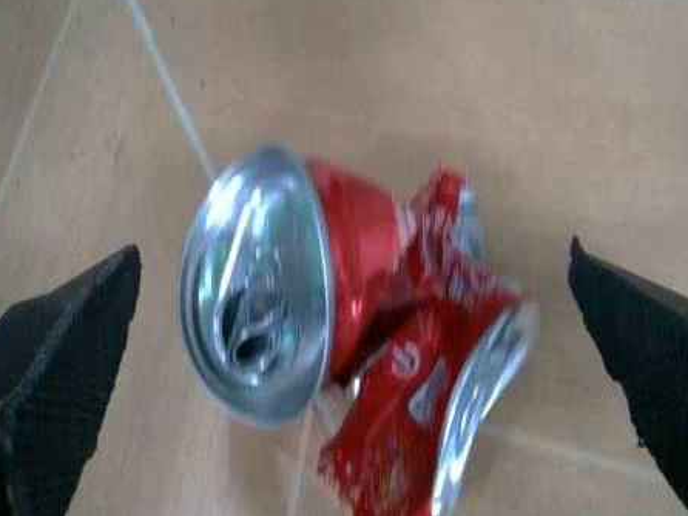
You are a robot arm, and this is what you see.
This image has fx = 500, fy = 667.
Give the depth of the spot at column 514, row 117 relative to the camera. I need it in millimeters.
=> about 188 millimeters
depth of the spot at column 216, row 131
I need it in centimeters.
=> about 19.5 centimeters
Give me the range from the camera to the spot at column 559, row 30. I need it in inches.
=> about 7.8 inches
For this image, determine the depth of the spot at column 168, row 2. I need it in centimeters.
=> about 21.6 centimeters
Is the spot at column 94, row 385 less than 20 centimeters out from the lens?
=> yes
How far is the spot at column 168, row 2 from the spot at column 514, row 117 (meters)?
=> about 0.152 meters
